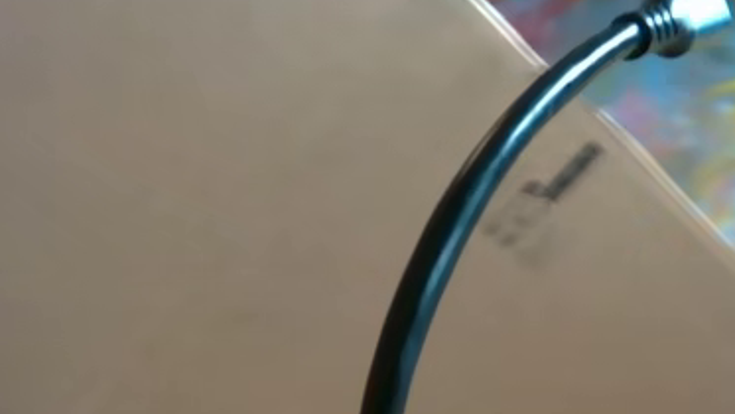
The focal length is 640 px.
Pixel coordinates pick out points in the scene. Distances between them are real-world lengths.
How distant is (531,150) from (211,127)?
267 mm

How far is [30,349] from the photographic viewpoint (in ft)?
1.649

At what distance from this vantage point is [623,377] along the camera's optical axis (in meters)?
0.766

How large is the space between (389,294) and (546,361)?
0.762 ft

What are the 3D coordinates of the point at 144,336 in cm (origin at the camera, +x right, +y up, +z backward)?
(-18.4, -10.7, -52.8)

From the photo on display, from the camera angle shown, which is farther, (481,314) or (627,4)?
(627,4)

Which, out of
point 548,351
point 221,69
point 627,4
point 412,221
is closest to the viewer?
point 221,69

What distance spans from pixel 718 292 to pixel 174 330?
60.7 cm

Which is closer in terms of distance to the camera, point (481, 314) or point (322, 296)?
point (322, 296)

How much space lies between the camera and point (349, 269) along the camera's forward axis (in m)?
0.557

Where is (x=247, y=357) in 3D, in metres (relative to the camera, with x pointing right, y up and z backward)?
(-0.108, -0.136, -0.574)

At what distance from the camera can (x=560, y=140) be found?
553 mm

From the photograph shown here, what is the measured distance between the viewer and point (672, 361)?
2.561ft

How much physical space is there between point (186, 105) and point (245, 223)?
0.107 metres

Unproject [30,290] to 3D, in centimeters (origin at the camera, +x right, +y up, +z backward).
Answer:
(-25.2, -6.3, -47.7)

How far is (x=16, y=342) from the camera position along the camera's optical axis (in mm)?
495

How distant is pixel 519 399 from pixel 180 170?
47.2 centimetres

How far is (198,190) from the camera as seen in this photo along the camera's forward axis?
1.554ft

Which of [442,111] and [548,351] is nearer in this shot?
[442,111]

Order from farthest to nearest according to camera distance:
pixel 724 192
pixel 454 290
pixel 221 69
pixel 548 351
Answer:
pixel 724 192 → pixel 548 351 → pixel 454 290 → pixel 221 69

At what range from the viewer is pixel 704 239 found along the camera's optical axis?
0.682 m

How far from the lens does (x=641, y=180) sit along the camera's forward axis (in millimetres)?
609

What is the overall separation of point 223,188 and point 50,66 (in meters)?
0.140
